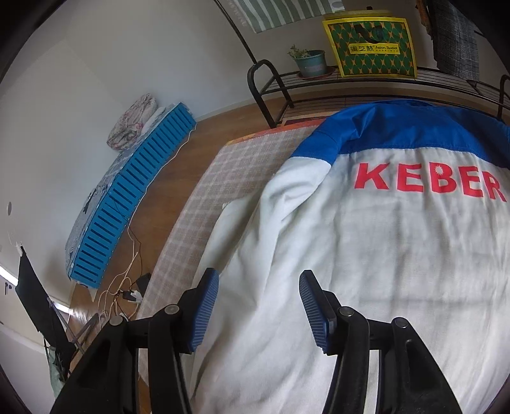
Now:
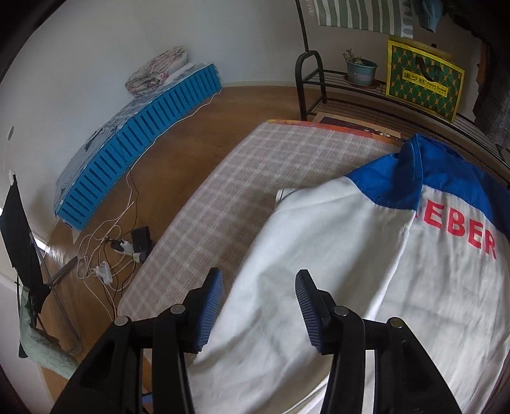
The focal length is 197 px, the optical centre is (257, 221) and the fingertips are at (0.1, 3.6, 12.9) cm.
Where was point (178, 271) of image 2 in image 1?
[172, 290]
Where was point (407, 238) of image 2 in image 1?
[380, 217]
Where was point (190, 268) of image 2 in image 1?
[180, 285]
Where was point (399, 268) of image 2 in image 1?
[376, 257]
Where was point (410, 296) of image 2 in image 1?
[399, 288]
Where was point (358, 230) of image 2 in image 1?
[320, 223]
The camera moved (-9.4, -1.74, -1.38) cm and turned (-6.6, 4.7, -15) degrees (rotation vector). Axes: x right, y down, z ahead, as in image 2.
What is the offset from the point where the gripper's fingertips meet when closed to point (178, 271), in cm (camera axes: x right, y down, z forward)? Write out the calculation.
In image 1: (172, 290)
Lens distortion: too large to triangulate
Estimated depth ≈ 34.2 cm
Right of the camera ≈ -14.7 cm
Down from the camera ≈ 9.3 cm
From the fingertips = (right, down, depth) − fingertips = (-14.7, 9.3, 34.2) − (0.1, 3.6, 12.9) = (-14.8, 5.7, 21.3) cm
Would the fingertips close on that exact spot? no
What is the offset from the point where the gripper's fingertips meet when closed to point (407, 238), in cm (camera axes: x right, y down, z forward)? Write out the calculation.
In image 1: (380, 217)
Lens distortion: too large to triangulate
Estimated depth ≈ 21.2 cm
Right of the camera ≈ 20.7 cm
Down from the camera ≈ 2.2 cm
From the fingertips = (right, down, depth) − fingertips = (20.7, 2.2, 21.2) − (0.1, 3.6, 12.9) = (20.6, -1.4, 8.3) cm
Would the fingertips close on that exact spot? no
